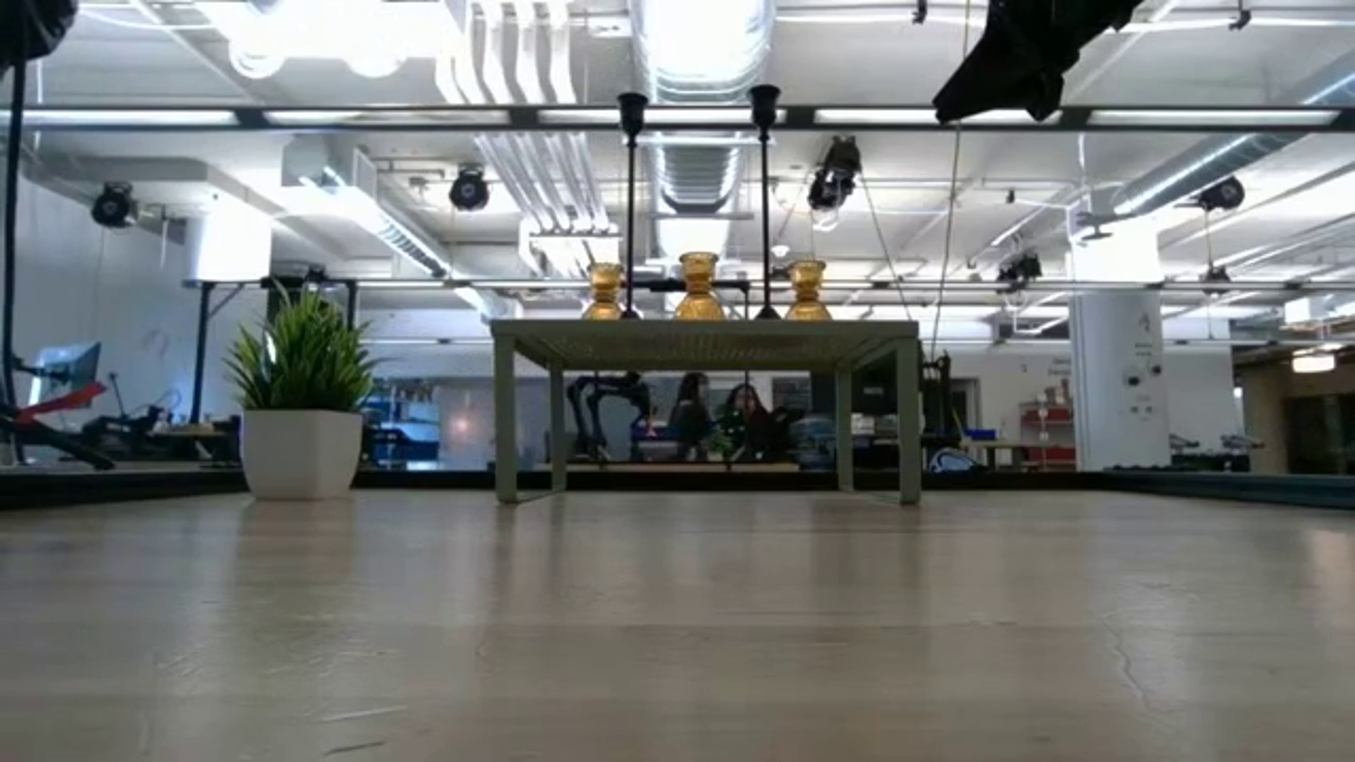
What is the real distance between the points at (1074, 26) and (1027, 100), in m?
0.067
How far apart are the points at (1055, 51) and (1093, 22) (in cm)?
3.7
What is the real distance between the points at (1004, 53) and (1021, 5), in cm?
3.3
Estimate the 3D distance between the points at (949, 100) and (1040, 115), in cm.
11.2
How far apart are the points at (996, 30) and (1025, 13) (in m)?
0.025
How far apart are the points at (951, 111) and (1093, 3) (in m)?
0.113
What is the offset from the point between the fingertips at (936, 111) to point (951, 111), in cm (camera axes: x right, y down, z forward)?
1.4, -0.2, 0.4
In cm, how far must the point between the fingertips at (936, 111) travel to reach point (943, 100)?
1.6
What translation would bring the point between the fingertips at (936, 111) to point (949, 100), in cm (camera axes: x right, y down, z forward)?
0.3, -0.1, -1.9
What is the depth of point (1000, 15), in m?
0.502
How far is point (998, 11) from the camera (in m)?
0.501
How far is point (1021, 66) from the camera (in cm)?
50.5
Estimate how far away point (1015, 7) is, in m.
0.495
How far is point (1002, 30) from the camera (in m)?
0.513
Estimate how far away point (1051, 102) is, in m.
0.577
